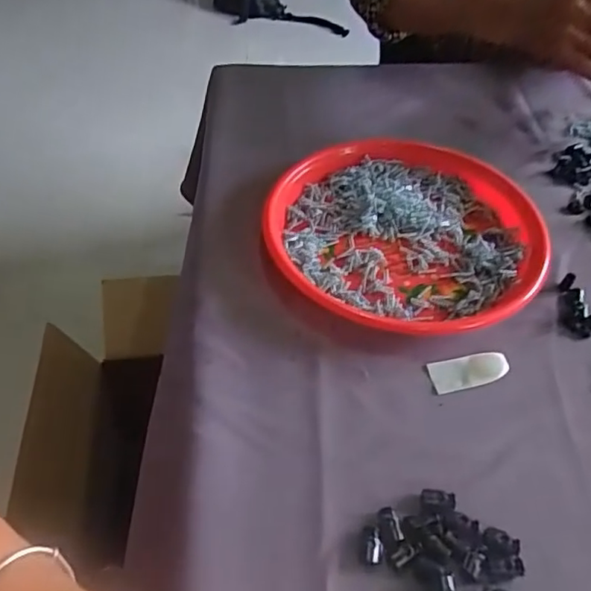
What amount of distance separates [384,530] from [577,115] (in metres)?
0.522

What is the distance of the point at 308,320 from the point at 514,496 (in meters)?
0.188

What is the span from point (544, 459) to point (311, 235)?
0.253 m

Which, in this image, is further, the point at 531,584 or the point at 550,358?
the point at 550,358

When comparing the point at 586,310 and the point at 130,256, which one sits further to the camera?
the point at 130,256

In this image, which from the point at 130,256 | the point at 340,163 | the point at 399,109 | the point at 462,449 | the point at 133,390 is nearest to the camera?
the point at 462,449

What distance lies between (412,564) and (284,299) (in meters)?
0.214

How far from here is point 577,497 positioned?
38.3 centimetres

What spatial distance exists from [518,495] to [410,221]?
0.815ft

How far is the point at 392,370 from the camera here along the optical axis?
1.455ft

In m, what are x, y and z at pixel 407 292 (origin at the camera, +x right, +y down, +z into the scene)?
(0.091, -0.003, 0.482)

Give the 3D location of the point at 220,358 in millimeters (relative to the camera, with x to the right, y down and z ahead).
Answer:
(-58, 48, 443)

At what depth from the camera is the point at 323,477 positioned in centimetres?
38.8

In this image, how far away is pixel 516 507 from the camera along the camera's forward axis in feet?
1.229

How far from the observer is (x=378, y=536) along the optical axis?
35.9 centimetres

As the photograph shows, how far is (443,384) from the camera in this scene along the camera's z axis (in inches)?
17.05

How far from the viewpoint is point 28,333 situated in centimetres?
127.3

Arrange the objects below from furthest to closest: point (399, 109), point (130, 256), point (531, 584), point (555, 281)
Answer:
1. point (130, 256)
2. point (399, 109)
3. point (555, 281)
4. point (531, 584)

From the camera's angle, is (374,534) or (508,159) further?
(508,159)

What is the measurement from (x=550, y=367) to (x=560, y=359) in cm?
1.3

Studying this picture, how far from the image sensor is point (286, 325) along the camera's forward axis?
46.4 centimetres

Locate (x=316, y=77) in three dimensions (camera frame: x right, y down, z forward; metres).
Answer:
(0.026, -0.272, 0.710)

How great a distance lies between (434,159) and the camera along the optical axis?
57.5 centimetres
